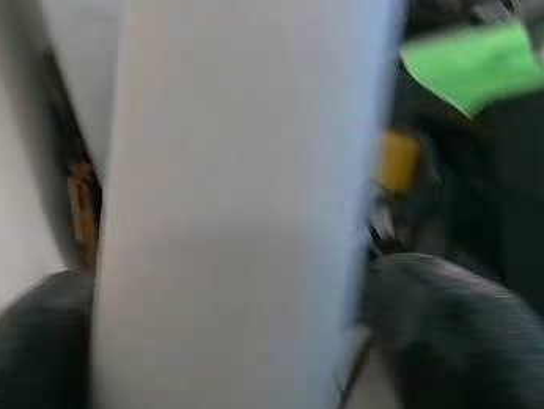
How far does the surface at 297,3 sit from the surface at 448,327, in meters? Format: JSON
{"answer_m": 0.041}
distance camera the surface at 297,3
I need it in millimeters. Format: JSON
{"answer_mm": 66}
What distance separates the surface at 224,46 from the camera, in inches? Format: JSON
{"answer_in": 2.5}
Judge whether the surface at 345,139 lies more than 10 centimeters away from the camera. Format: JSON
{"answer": false}
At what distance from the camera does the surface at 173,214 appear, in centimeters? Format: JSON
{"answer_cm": 6.8}
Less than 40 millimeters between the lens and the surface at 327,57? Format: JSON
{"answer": false}
